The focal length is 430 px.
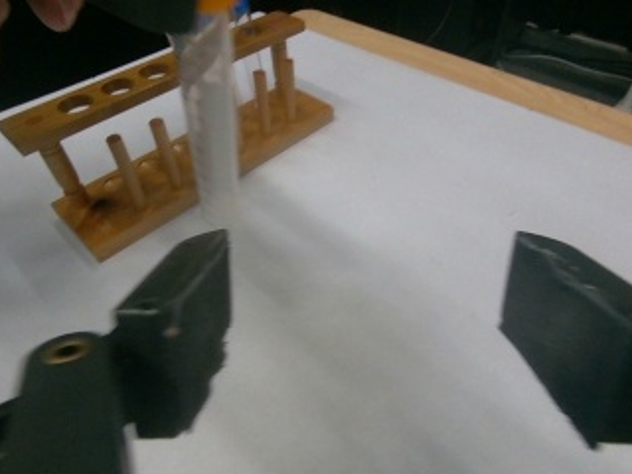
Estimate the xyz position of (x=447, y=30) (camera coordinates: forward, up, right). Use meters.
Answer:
(1.488, 0.724, 0.461)

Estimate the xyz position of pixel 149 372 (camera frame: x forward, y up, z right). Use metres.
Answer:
(0.069, -0.022, -0.027)

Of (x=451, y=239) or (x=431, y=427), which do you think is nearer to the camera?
(x=431, y=427)

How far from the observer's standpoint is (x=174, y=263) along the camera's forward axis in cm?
8.3

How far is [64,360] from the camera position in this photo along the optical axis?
6.3 cm

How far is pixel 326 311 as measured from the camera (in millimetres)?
266

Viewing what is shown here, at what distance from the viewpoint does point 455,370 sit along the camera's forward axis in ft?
0.78

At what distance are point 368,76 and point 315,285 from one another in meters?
0.29

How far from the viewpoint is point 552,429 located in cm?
21.3

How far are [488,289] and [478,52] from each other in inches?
63.07

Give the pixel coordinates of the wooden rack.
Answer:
(174, 149)

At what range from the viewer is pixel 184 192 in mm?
325

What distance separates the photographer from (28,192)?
1.156ft

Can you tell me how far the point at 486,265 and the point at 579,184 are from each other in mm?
126

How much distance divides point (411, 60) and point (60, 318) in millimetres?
467

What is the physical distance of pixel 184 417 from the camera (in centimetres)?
7.3

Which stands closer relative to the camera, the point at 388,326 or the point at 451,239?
the point at 388,326

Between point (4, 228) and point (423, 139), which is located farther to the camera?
point (423, 139)
